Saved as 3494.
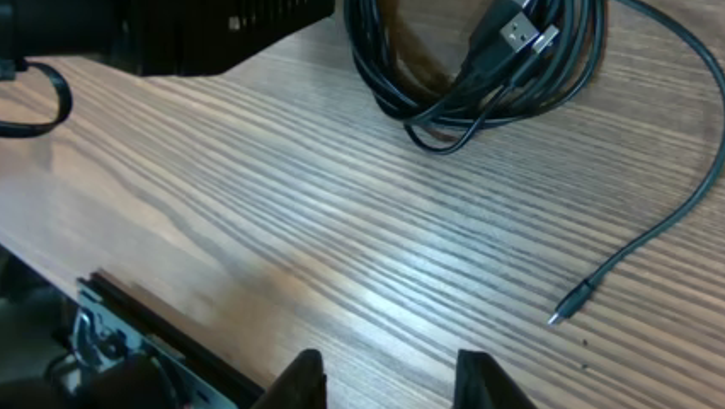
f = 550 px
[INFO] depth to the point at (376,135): 305 millimeters
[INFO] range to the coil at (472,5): 249 millimeters
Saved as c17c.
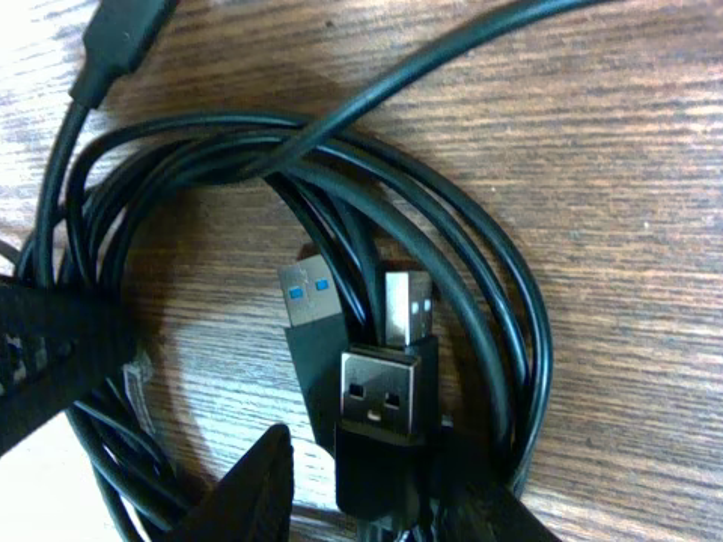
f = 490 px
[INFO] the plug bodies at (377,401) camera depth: 90 millimeters
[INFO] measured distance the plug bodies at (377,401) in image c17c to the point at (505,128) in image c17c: 54 millimeters
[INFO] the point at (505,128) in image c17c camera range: 85 millimeters
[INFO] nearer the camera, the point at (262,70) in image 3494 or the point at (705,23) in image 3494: The point at (705,23) in image 3494
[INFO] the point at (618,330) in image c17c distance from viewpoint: 83 millimeters
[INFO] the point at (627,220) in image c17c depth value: 79 millimeters
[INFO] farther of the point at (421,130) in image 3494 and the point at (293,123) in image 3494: The point at (293,123) in image 3494
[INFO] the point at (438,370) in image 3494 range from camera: 326 millimeters
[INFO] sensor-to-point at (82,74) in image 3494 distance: 478 millimeters
